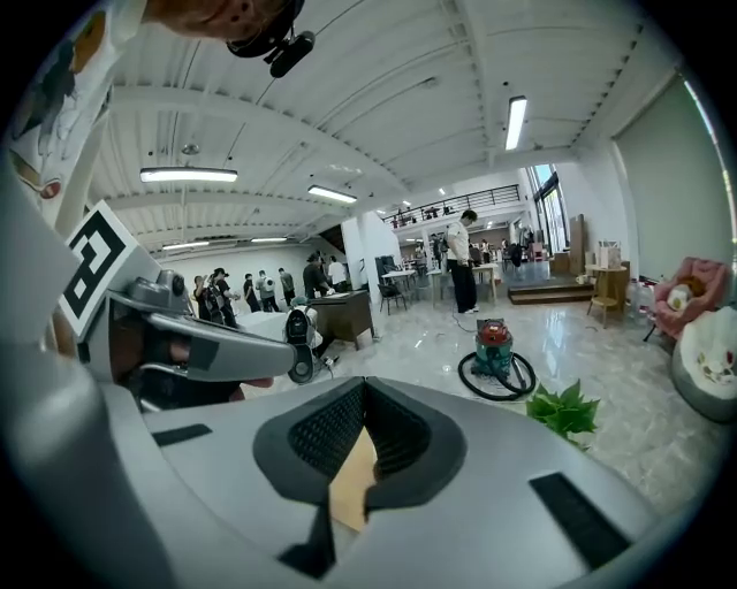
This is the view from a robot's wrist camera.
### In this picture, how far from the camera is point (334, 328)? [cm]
244.6 cm.

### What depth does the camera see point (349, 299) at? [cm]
225.2 cm.

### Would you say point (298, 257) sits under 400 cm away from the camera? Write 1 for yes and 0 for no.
0

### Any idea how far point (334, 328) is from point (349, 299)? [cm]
52.1 cm.

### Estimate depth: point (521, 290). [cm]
269.3 cm.

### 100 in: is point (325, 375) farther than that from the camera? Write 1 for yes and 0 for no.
0

